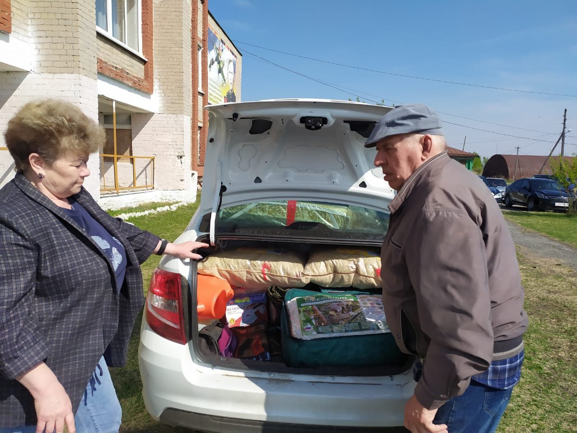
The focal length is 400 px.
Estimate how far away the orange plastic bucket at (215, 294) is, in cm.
246.9
